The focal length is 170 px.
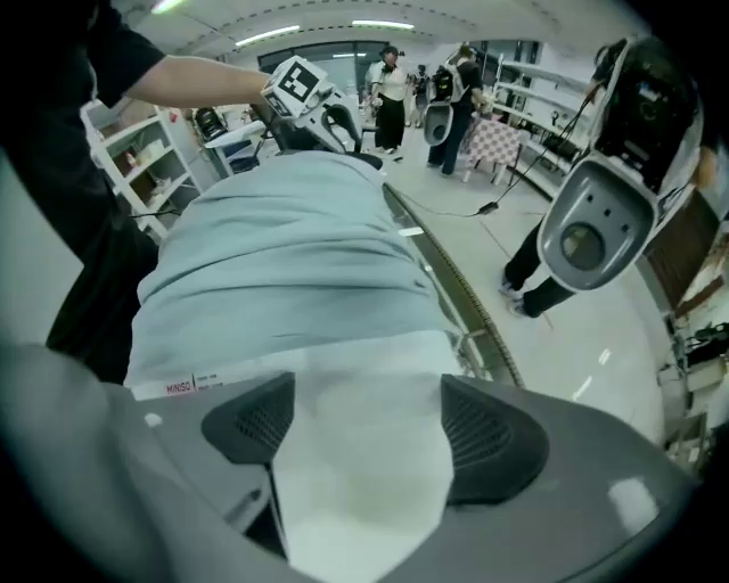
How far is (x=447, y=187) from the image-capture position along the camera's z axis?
1633 millimetres

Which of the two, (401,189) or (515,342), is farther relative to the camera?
(401,189)

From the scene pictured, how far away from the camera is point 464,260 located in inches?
44.09

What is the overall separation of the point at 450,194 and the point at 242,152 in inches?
89.68

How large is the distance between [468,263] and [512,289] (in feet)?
1.13

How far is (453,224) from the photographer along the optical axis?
1311 millimetres

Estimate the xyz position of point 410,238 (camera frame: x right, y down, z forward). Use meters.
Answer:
(0.098, -0.110, 0.338)

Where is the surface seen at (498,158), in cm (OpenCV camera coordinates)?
(151.8, -149.6, 133.6)

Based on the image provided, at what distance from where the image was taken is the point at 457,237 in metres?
1.24

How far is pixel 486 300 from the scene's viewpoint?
0.95 m

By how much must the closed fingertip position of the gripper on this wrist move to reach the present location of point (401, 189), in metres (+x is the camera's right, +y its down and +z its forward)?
(0.409, -1.124, 1.513)

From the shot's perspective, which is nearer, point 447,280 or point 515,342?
point 447,280

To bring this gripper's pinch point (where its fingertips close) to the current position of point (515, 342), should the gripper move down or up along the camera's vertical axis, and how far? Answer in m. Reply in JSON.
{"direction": "down", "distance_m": 0.248}

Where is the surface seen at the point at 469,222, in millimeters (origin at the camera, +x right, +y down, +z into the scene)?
(948, -616, 1322)

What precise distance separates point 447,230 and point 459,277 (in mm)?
1236

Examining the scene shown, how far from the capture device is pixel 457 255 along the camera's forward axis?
1146mm

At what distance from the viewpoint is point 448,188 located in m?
1.62

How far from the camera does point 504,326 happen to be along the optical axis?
2.819 feet

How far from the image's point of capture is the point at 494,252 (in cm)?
114.4

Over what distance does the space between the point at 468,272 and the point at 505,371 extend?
1048 millimetres

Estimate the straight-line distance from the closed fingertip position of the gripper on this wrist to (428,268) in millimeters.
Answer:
245

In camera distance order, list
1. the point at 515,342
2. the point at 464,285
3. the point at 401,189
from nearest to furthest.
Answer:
1. the point at 464,285
2. the point at 515,342
3. the point at 401,189

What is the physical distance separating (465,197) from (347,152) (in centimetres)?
128.2

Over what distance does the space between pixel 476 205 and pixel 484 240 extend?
54.9 centimetres

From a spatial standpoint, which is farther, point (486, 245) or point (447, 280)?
point (486, 245)

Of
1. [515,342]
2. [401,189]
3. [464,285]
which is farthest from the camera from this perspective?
[401,189]
